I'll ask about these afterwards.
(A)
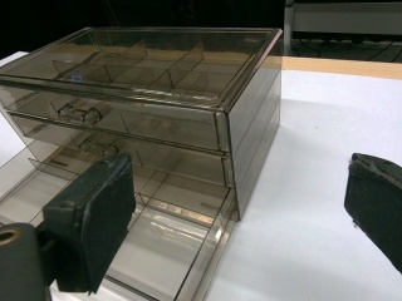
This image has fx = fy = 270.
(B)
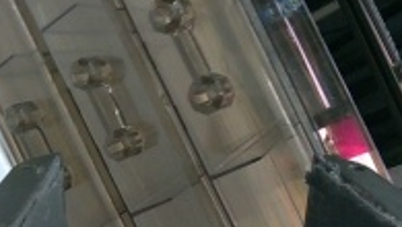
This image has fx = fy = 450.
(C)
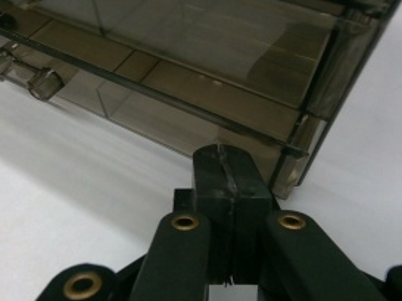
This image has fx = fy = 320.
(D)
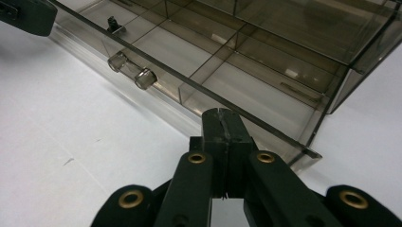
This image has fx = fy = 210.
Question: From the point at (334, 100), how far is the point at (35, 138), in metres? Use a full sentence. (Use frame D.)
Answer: In the real scene, the point at (334, 100) and the point at (35, 138) are separated by 0.184 metres, point to point.

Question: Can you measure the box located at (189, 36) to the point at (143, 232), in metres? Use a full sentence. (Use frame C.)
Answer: The box located at (189, 36) and the point at (143, 232) are 0.067 metres apart.

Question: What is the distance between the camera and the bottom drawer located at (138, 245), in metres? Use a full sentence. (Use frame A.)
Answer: The estimated depth of the bottom drawer located at (138, 245) from the camera is 0.212 metres.

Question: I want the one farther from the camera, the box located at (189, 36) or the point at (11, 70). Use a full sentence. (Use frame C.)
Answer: Between the box located at (189, 36) and the point at (11, 70), the one lying at greater depth is the point at (11, 70).

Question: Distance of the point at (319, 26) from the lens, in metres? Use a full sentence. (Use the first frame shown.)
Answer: The depth of the point at (319, 26) is 1.500 metres.

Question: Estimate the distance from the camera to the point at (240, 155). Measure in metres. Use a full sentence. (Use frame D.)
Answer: Along the camera's viewing axis, the point at (240, 155) is 0.068 metres out.

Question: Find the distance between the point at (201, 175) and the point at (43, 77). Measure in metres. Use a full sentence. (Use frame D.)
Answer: Between the point at (201, 175) and the point at (43, 77), the distance is 0.157 metres.

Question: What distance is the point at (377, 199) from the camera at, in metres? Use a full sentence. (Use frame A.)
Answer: The point at (377, 199) sits 0.078 metres from the camera.

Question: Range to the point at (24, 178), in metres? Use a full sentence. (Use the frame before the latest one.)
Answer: The point at (24, 178) sits 0.123 metres from the camera.

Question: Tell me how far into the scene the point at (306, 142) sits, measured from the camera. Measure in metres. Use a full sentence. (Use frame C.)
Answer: The camera sees the point at (306, 142) at a depth of 0.089 metres.

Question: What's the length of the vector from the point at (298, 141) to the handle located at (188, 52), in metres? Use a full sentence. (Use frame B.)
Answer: The real-world distance between the point at (298, 141) and the handle located at (188, 52) is approximately 0.040 metres.

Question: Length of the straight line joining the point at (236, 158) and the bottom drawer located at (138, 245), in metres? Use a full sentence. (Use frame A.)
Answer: From the point at (236, 158) to the bottom drawer located at (138, 245) it is 0.105 metres.

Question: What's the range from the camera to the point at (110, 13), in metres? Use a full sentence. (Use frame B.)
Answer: The camera is separated from the point at (110, 13) by 0.144 metres.

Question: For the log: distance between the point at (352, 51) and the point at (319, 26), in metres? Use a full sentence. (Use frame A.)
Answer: From the point at (352, 51) to the point at (319, 26) it is 0.364 metres.

